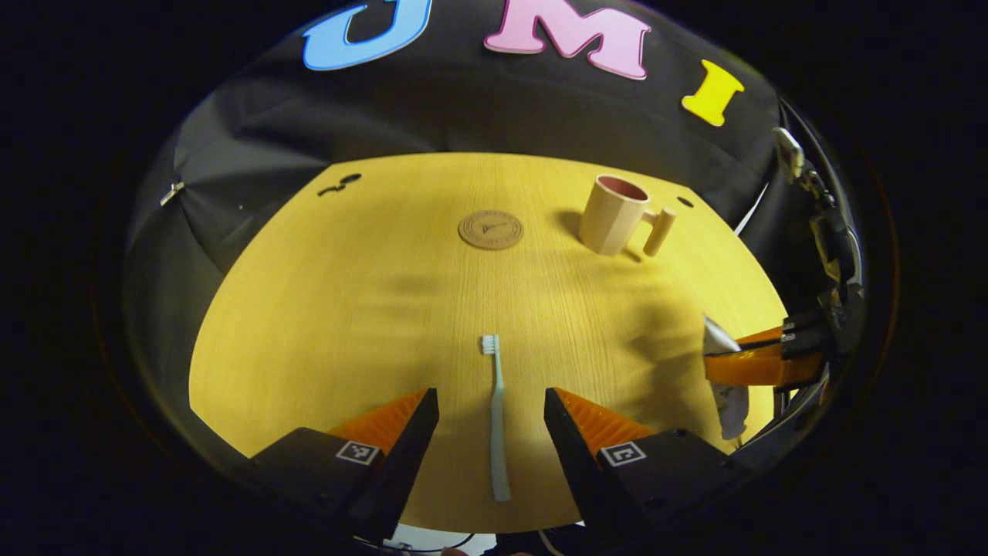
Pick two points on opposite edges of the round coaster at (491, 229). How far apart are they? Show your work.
Actual size ≈ 9.3 cm
Edge pixels: (458, 230), (522, 230)
Apparent size = 522 − 458 = 64 px
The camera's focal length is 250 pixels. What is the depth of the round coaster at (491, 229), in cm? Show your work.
Depth = focal length × actual size / apparent size = 250 × 9.3 / 64 = 36.3 cm
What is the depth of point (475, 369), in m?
0.209
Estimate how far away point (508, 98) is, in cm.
38.7
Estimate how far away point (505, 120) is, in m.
0.447
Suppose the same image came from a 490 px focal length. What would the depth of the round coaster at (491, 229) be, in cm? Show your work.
Depth = focal length × actual size / apparent size = 490 × 9.3 / 64 = 71.2 cm
